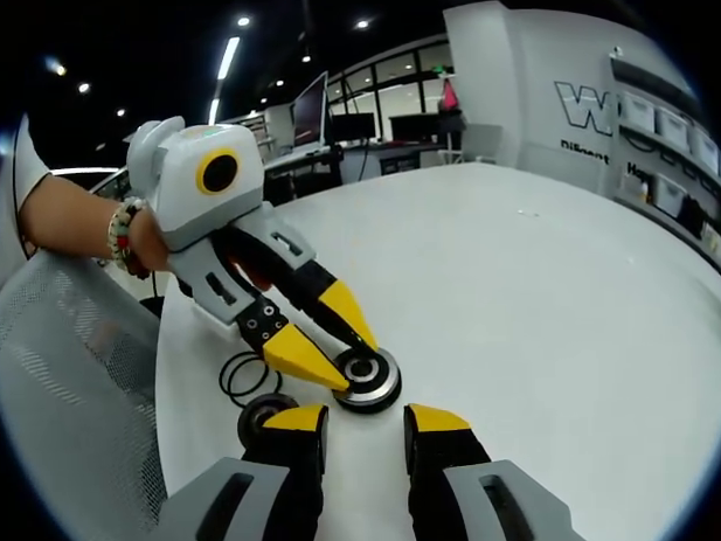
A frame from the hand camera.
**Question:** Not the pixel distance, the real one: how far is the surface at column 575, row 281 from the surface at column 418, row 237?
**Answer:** approx. 20.4 centimetres

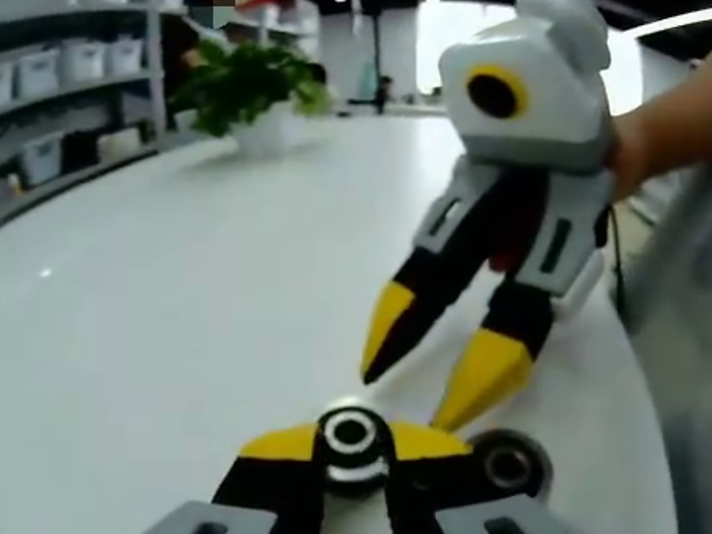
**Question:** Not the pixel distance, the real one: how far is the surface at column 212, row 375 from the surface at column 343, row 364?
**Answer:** approx. 7.5 centimetres

